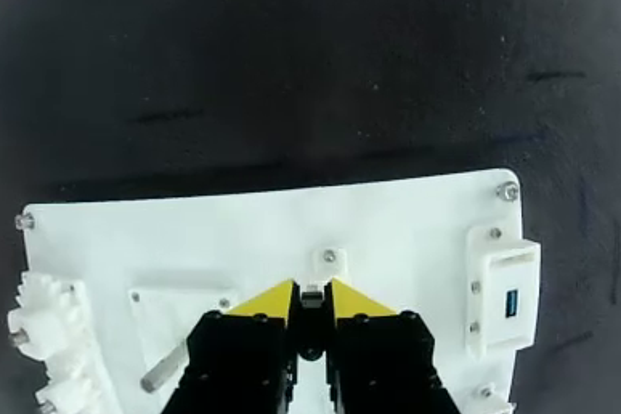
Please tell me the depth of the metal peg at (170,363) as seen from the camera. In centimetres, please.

11.8 centimetres

